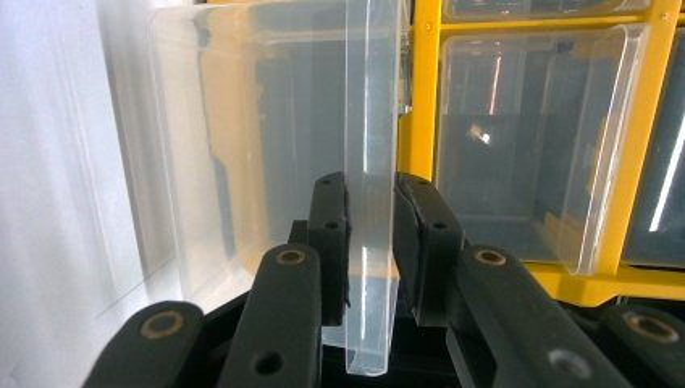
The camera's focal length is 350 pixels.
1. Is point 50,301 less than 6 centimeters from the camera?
No
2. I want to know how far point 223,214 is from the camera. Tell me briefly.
From the viewpoint of this photo, point 223,214 is 20.0 centimeters away.
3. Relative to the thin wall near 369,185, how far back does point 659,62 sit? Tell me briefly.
The range offset of point 659,62 beyond the thin wall near 369,185 is 6.2 centimeters.
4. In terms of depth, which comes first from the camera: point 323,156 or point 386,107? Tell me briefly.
Of point 323,156 and point 386,107, the camera is closer to point 386,107.
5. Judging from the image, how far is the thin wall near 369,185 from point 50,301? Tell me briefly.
Straight-line distance, the thin wall near 369,185 to point 50,301: 10.7 centimeters.
